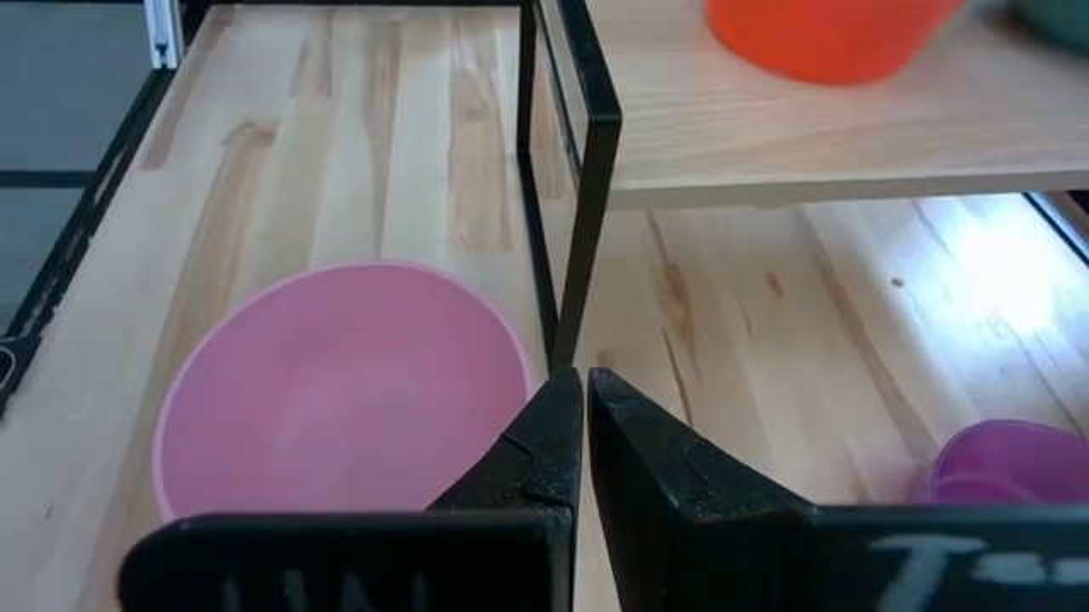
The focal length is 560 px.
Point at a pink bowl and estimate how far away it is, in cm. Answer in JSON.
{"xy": [349, 391], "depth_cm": 29.5}
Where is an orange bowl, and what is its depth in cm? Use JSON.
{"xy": [826, 41], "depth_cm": 22.9}
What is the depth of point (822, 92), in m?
0.247
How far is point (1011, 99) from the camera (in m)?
0.252
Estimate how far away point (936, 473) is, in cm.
28.7
